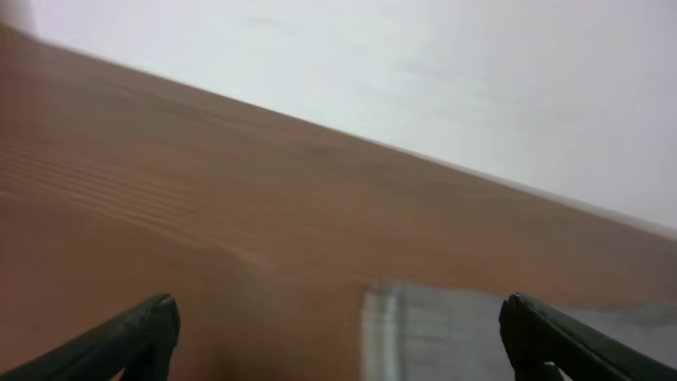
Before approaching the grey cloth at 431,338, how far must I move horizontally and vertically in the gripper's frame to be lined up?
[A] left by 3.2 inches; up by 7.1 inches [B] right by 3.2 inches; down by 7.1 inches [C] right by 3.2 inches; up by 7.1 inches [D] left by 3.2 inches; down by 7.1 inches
B
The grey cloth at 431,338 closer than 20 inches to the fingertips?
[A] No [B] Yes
B
